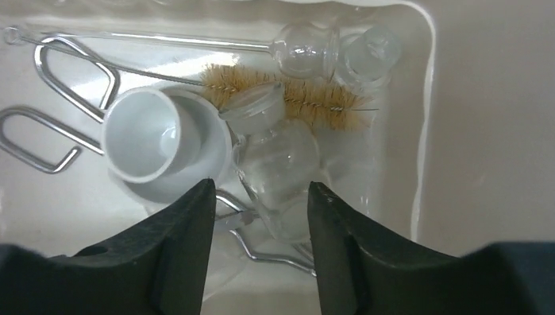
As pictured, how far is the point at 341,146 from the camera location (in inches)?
8.58

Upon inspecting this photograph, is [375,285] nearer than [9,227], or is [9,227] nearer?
[375,285]

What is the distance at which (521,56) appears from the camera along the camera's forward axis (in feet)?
0.397

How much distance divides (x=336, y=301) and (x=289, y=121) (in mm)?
102

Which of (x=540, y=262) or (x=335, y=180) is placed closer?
(x=540, y=262)

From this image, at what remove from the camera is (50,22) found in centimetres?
18.3

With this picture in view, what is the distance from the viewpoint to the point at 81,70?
0.193m

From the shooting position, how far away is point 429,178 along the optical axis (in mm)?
184

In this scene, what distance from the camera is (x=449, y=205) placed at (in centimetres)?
16.9

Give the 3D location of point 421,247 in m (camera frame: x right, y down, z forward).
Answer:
(0.032, 0.020, 0.078)

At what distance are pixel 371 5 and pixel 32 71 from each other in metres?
0.190

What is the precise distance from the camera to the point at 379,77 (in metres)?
0.198

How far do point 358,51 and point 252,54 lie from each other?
0.060 meters

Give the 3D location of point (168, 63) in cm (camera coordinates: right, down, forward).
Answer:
(-6.3, -5.5, 19.6)

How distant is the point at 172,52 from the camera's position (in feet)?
0.640

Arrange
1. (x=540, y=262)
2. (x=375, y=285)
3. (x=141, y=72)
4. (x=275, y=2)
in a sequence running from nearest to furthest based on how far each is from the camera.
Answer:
(x=540, y=262) < (x=375, y=285) < (x=275, y=2) < (x=141, y=72)

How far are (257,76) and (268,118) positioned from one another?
41 millimetres

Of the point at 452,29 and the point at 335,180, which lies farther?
the point at 335,180

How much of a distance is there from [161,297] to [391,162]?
0.174 metres

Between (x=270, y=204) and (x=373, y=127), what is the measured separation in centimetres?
8.4

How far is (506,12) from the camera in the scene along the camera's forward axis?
12.3 cm

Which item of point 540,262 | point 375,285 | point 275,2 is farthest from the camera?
point 275,2

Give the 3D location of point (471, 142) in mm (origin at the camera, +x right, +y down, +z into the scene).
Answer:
(84, -6, 151)
